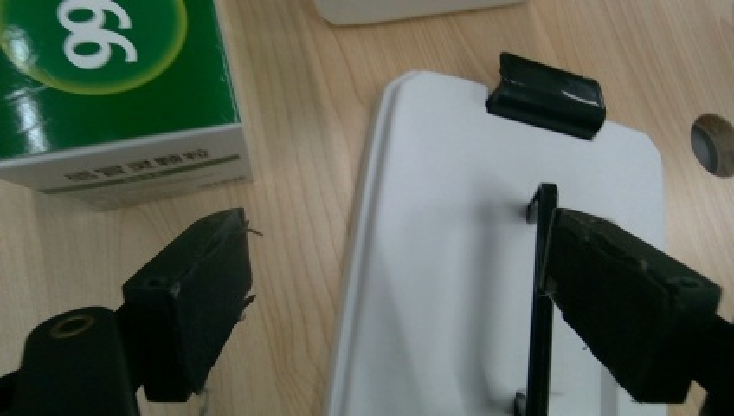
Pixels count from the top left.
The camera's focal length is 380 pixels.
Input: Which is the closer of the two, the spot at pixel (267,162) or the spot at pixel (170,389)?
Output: spot at pixel (170,389)
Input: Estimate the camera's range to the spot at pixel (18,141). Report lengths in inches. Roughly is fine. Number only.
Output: 4
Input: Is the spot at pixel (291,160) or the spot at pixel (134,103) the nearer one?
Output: spot at pixel (134,103)
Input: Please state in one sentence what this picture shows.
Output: The picture shows two black gripper fingers above a light wood-grain surface that holds a white panel with a black handle and a green and white box.
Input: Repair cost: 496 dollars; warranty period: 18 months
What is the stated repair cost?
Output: The stated repair cost is 496 dollars.
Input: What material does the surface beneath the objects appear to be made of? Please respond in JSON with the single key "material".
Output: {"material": "wood"}
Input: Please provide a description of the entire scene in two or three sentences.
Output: A white panel with a black handle and a black clip-like piece at its top edge lies on a light wood-grain surface. A green and white box bearing the number 999, partly cut off, is at the upper left, and part of another white object is visible at the top. Two black gripper fingers extend into the view from the lower left and lower right.
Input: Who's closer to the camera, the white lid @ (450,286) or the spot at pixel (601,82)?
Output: white lid @ (450,286)
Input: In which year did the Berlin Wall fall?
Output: The Berlin Wall fell in 1989.
